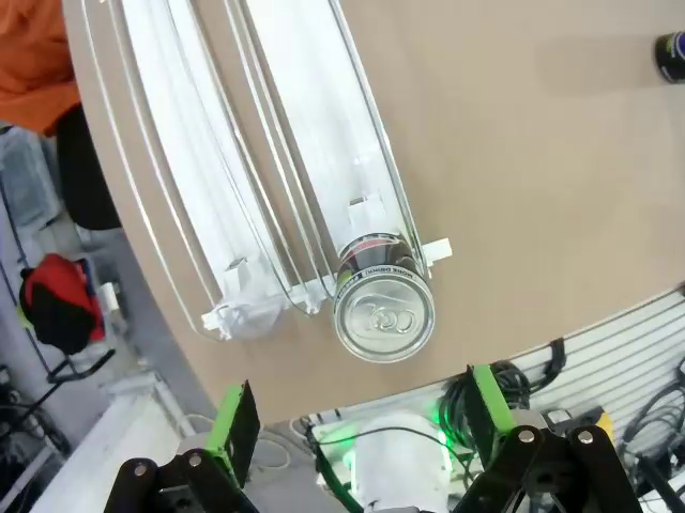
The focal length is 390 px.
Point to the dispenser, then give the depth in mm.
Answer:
(274, 161), 317 mm

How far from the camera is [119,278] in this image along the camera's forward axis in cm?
133.0

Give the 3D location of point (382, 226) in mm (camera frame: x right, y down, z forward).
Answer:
(27, -41, 315)

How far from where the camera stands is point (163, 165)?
1.041 ft

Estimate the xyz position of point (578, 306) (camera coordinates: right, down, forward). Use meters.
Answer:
(0.242, 0.032, 0.362)

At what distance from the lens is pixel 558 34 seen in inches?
10.66

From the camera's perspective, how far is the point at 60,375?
1.309 metres

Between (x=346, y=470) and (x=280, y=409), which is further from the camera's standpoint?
(x=346, y=470)

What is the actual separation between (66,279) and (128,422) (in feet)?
2.036

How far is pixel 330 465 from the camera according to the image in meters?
0.594

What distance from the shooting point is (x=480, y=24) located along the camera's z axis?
0.273 meters

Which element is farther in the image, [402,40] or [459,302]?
[459,302]

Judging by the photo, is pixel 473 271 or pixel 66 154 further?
pixel 66 154

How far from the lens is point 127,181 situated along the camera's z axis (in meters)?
0.322

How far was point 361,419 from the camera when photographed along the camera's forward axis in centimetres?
57.1

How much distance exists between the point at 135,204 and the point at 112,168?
1.76 inches

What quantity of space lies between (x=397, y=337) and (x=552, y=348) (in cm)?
43.5

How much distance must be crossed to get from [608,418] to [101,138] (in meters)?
0.831
